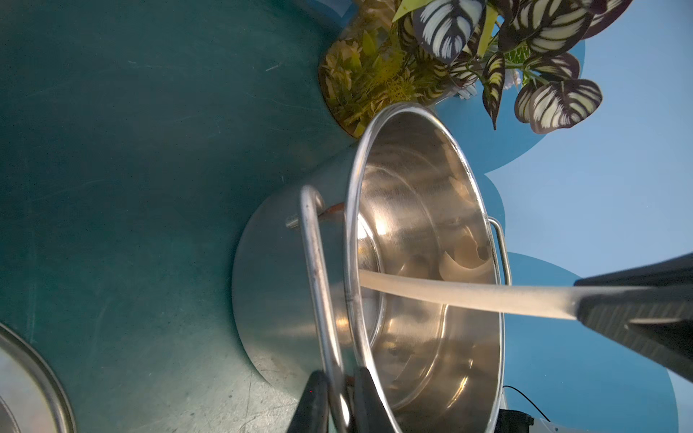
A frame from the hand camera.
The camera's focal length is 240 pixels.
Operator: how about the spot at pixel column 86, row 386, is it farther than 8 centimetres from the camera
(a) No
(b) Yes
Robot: (b)
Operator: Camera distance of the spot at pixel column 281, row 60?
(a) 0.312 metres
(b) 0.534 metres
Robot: (a)
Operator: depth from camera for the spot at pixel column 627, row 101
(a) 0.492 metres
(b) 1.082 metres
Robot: (a)
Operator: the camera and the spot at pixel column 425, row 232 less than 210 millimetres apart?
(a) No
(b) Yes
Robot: (a)
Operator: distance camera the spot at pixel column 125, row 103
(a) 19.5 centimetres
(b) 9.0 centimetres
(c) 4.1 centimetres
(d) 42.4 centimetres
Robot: (a)
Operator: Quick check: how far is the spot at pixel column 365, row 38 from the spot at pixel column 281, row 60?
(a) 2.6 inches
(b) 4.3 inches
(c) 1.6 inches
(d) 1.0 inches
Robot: (b)
